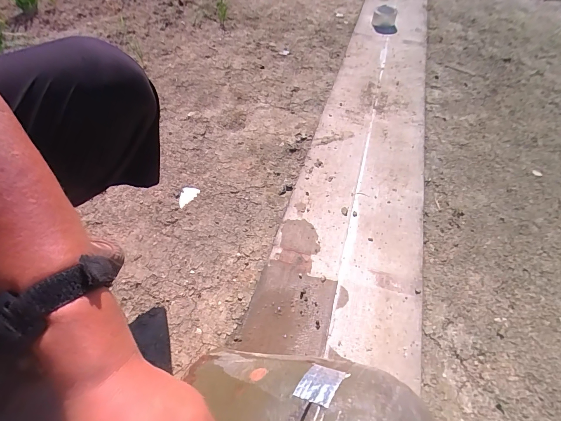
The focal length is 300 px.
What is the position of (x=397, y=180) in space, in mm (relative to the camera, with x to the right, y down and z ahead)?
(284, -73, 736)

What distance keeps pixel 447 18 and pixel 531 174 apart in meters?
0.89

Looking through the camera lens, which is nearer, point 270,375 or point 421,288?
point 270,375

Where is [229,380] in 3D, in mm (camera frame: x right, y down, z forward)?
(-53, 179, 320)

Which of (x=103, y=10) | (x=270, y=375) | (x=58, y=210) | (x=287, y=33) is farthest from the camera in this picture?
(x=103, y=10)

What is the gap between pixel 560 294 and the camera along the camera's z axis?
559 mm

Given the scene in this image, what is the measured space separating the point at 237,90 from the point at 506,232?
82.8cm

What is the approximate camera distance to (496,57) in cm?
110.2

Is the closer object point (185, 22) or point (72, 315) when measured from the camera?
point (72, 315)

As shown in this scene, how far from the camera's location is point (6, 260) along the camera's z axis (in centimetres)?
19.3

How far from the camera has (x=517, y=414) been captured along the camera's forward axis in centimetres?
44.3

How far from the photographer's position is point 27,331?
7.60 inches

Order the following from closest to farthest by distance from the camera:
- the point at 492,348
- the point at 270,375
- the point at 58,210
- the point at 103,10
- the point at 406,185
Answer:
the point at 58,210
the point at 270,375
the point at 492,348
the point at 406,185
the point at 103,10

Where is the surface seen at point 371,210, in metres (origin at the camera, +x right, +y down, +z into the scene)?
(0.205, 0.000, 0.680)

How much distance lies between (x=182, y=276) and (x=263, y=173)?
12.48 inches

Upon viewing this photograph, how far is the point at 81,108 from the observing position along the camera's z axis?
1.051 ft

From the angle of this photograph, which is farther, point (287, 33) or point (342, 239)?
point (287, 33)

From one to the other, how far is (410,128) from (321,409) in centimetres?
79.1

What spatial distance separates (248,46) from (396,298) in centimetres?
106.3

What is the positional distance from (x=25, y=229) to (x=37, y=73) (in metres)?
0.19

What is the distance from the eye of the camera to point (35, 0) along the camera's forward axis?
51.36 inches

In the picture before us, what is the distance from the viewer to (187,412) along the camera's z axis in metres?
0.21

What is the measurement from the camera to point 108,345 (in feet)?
0.68
